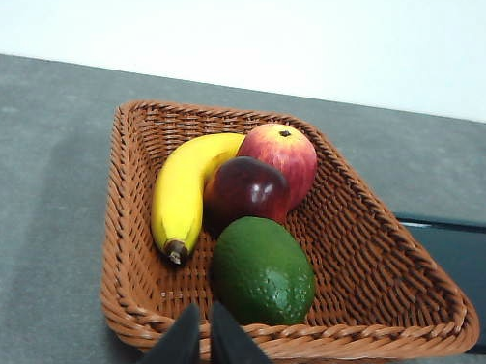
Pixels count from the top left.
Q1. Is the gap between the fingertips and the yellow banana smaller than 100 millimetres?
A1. nope

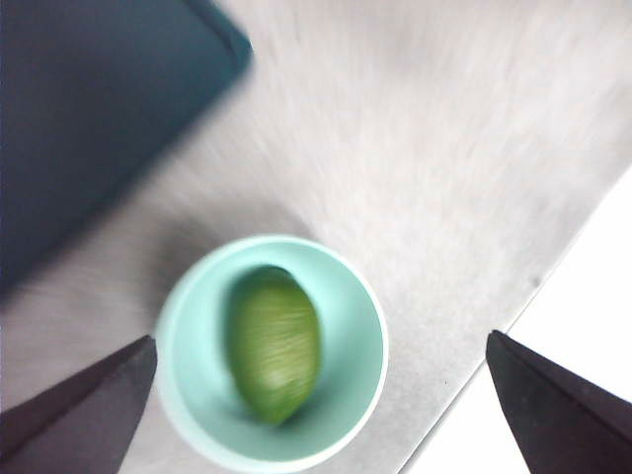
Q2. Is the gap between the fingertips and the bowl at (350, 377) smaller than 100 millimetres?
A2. nope

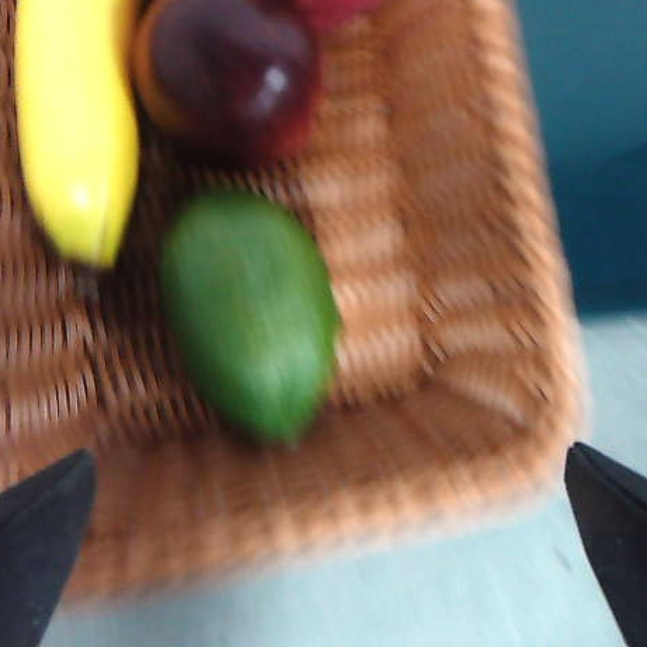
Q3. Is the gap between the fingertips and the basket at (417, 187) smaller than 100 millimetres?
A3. nope

